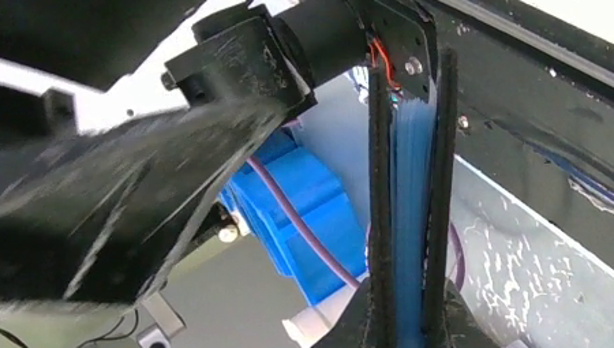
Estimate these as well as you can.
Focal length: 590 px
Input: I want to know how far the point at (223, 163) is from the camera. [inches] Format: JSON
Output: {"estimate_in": 6.7}
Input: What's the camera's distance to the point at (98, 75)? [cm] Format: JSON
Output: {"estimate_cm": 22.0}
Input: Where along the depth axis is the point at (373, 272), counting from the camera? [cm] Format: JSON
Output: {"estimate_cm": 10.3}
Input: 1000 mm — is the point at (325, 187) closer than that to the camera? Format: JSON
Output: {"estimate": true}
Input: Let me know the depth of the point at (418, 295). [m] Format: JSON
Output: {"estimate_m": 0.100}
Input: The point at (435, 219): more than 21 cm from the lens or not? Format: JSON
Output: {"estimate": false}
